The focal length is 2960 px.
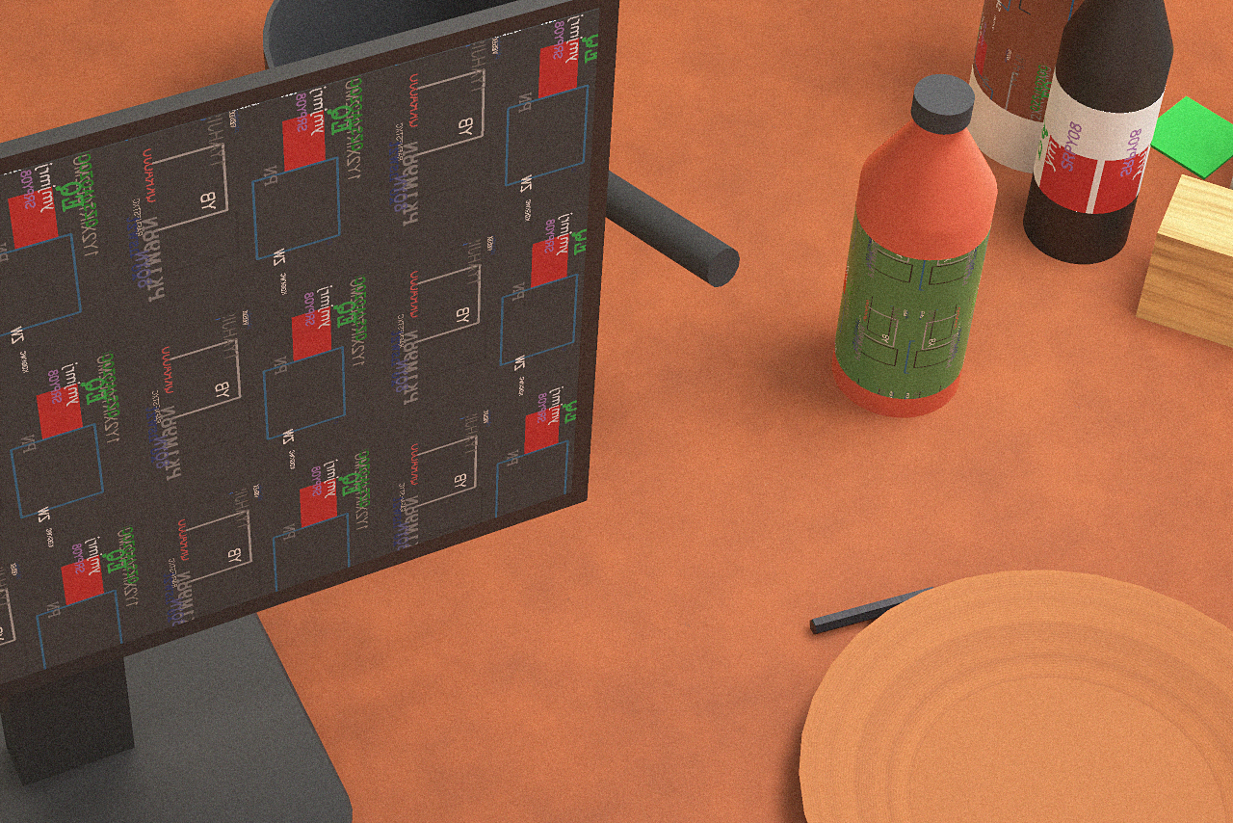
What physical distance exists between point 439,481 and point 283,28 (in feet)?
1.343

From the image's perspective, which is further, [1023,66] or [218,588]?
[1023,66]

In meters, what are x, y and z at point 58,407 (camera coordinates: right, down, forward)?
(-0.226, -0.002, 1.202)

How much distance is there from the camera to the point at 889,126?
5.700 ft

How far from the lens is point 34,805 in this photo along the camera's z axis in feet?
4.533

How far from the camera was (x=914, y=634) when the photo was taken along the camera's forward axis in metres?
1.466

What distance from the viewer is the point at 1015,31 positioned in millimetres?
1651

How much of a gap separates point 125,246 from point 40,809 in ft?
1.133

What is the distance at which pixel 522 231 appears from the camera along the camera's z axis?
4.113 ft

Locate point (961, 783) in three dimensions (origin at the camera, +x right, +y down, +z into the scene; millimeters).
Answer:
(166, 179, 1423)

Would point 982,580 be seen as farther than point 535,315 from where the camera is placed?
Yes

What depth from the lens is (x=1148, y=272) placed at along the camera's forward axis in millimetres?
1617

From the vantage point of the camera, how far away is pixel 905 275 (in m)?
1.505

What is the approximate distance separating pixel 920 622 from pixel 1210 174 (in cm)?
40.0

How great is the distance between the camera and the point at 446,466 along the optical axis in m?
1.344

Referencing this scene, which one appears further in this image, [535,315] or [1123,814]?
[1123,814]

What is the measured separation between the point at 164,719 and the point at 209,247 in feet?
1.072

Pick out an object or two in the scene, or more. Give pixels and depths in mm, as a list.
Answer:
- bottle [915,258]: 1495 mm
